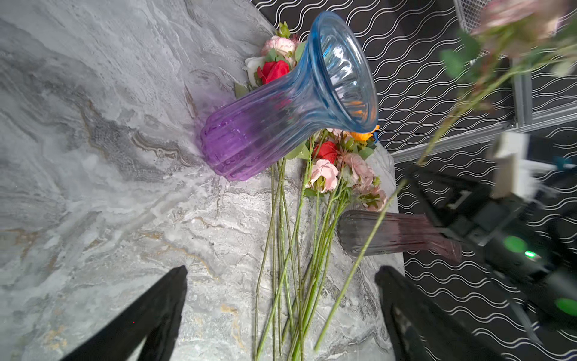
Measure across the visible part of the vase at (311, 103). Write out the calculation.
Actual size ~ 21.3 cm
Opposite edges: (230, 179), (364, 56)
Size in the image = sqrt((364 - 230)**2 + (179 - 56)**2) = 182 px
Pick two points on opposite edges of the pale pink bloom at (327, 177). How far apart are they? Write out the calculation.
Actual size ~ 5.8 cm
Opposite edges: (311, 172), (337, 180)
Size in the image = sqrt((337 - 311)**2 + (180 - 172)**2) = 27 px
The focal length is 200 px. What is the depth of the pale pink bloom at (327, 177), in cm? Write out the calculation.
Depth = focal length * actual size / size in the image = 200 * 5.8 / 27 = 43.0 cm
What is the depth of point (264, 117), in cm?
20.9
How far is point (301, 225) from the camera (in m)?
0.410
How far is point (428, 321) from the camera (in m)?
0.066
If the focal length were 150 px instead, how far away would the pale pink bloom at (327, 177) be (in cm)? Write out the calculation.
Depth = focal length * actual size / size in the image = 150 * 5.8 / 27 = 32.2 cm
